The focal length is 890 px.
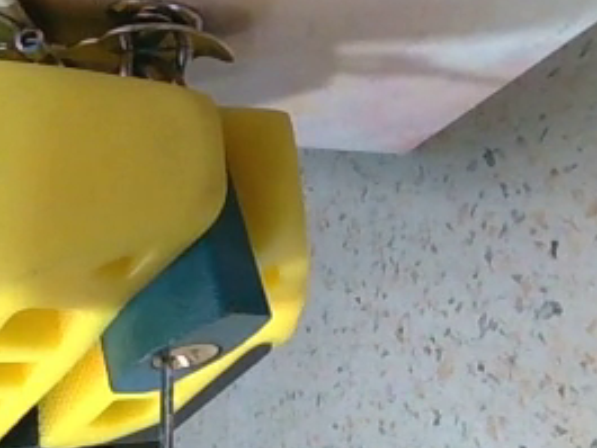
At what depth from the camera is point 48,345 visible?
104mm

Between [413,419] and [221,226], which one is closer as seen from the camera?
[221,226]

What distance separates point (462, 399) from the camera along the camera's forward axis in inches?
8.06

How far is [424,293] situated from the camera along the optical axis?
0.22m

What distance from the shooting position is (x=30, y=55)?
0.356ft

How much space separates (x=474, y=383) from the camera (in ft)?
0.66

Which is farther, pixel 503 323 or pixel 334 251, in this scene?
pixel 334 251

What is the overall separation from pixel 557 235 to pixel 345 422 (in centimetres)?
9.3

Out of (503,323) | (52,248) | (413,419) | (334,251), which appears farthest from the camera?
(334,251)

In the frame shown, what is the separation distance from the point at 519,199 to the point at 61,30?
0.11 meters

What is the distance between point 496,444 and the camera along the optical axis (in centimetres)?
19.3

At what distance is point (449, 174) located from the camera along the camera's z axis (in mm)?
217

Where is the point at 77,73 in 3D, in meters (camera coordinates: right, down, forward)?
(-0.025, -0.017, 0.097)

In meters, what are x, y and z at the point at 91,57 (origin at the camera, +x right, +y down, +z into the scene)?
(-0.027, -0.022, 0.114)

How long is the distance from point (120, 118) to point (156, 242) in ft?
0.05

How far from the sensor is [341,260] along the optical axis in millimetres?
261

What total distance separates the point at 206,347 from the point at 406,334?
0.429 feet

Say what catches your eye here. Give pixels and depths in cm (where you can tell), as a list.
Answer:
- padlock [192, 293]: 9.8 cm
- key [167, 433]
